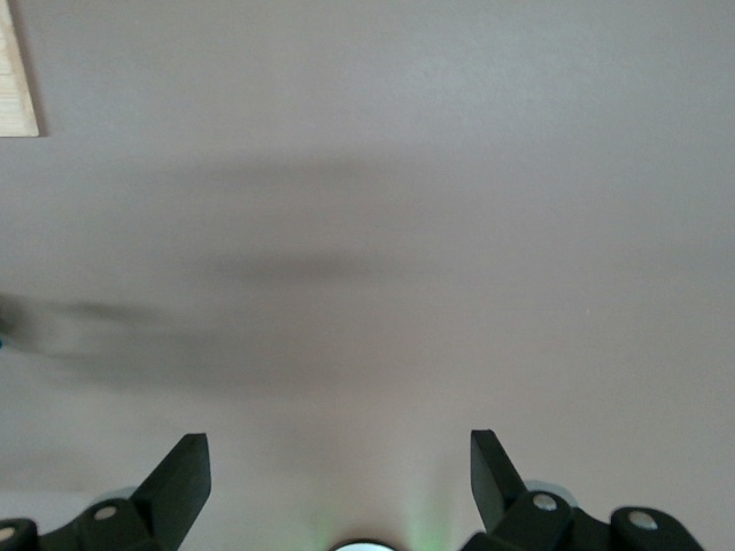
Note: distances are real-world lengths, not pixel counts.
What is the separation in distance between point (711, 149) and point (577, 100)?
15.5cm

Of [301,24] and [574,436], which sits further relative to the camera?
[574,436]

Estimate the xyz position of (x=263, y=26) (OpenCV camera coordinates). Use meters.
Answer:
(-0.112, -0.263, 0.462)

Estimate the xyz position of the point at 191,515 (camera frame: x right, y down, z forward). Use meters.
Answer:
(-0.054, 0.072, 0.133)

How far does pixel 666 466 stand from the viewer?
0.602 m

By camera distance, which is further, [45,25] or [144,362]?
[144,362]

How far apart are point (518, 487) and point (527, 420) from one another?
0.530 m

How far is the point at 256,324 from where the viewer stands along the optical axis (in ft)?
1.885

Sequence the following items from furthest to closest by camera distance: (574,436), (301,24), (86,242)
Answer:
(574,436) → (86,242) → (301,24)

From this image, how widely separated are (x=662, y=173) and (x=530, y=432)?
359mm

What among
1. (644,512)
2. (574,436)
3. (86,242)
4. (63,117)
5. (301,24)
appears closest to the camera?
(644,512)

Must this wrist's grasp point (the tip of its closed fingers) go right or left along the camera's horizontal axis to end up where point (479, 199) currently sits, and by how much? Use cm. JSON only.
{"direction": "right", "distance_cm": 13.5}

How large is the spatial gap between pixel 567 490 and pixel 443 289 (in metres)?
0.357

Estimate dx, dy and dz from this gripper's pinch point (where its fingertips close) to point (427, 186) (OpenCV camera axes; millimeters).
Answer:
(76, -163, 340)

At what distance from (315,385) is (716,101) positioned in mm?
560

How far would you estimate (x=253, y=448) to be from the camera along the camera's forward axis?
0.639m

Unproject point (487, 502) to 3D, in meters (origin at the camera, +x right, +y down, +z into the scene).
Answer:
(0.035, 0.066, 0.130)

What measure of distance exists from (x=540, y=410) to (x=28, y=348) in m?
0.704

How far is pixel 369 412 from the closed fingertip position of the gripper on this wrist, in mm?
460

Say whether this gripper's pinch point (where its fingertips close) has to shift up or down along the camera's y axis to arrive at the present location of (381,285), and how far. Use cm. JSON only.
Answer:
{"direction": "up", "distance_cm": 5.0}

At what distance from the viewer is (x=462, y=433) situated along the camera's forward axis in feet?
1.993

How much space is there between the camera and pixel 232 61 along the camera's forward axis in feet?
1.558

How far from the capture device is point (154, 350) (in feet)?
1.960

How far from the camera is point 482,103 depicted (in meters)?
0.472

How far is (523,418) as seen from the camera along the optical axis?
1.947ft

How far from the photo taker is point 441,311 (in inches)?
21.72
